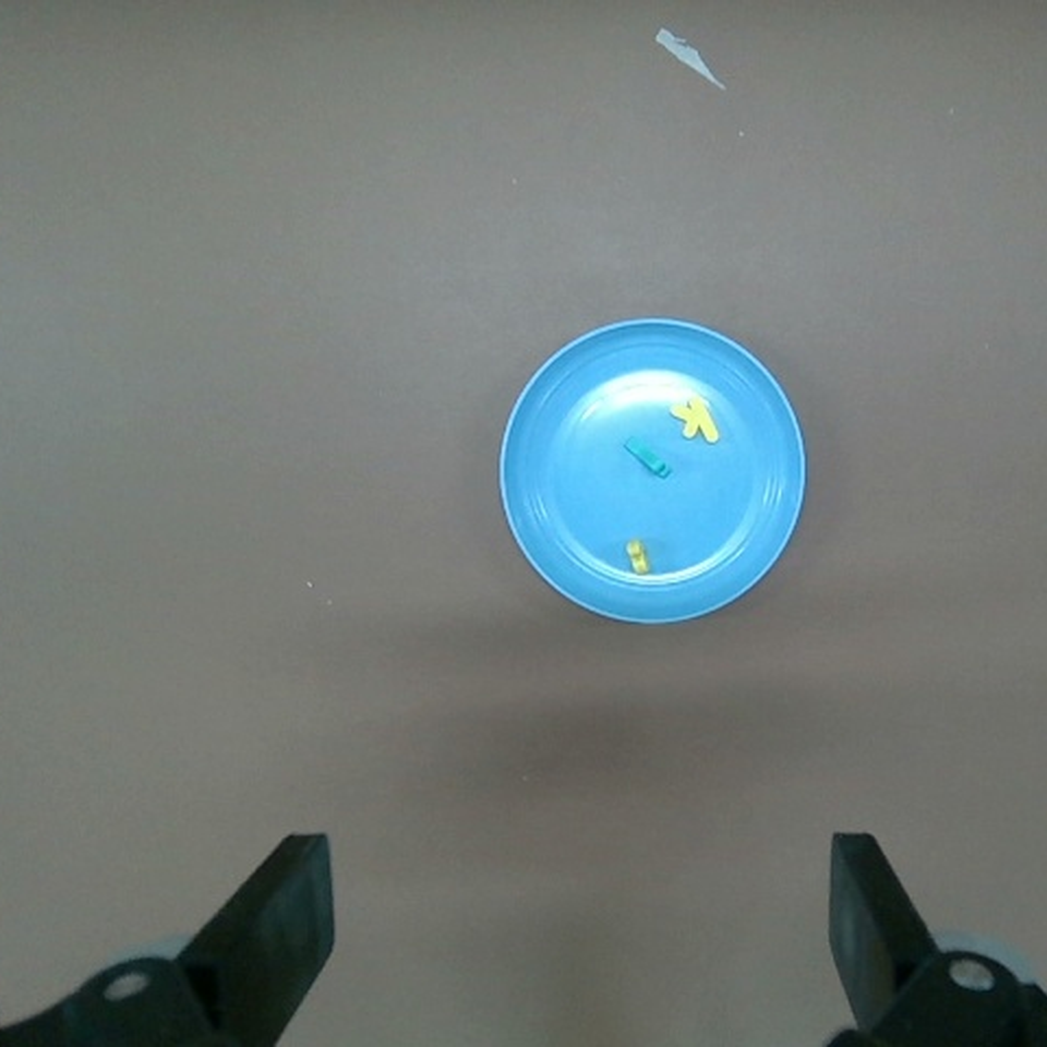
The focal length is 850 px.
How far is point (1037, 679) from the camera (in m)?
0.595
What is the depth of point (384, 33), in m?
0.534
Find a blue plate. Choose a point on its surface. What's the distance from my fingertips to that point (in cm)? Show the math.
Where the fingertips would meet: at (584, 852), depth: about 16.4 cm
Blue plate: at (646, 522), depth: about 56.9 cm
Forward = object depth - fingertip depth = 56.9 - 16.4 = 40.5 cm
Right of the fingertips: about 1.7 cm
Down from the fingertips: about -6.9 cm
Distance = sqrt(forward^2 + right^2 + down^2) = sqrt(40.5^2 + 1.7^2 + (-6.9)^2) = 41.1 cm
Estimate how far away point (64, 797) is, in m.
0.595
